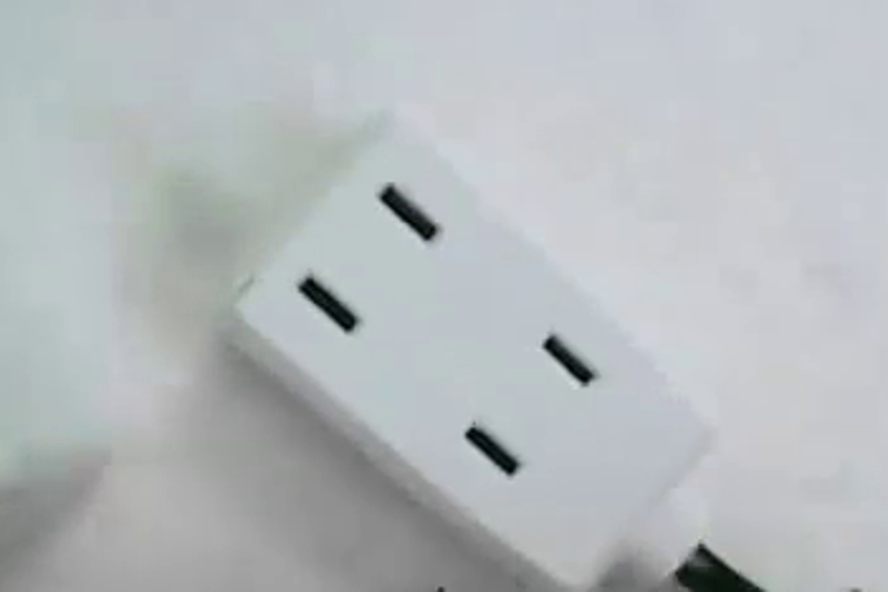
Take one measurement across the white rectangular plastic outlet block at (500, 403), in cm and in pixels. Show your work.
Physical size ≈ 5.9 cm
Endpoints: (297, 213), (675, 568)
Size in pixels = √((675 - 297)² + (568 - 213)²) = 519 px
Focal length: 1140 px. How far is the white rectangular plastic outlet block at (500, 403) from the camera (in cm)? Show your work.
Depth = focal length × physical size / size in pixels = 1140 × 5.9 / 519 = 13.0 cm
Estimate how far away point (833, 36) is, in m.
0.147
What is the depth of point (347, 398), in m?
0.119
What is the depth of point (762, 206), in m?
0.146
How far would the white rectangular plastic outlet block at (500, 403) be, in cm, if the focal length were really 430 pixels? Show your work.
Depth = focal length × physical size / size in pixels = 430 × 5.9 / 519 = 4.9 cm
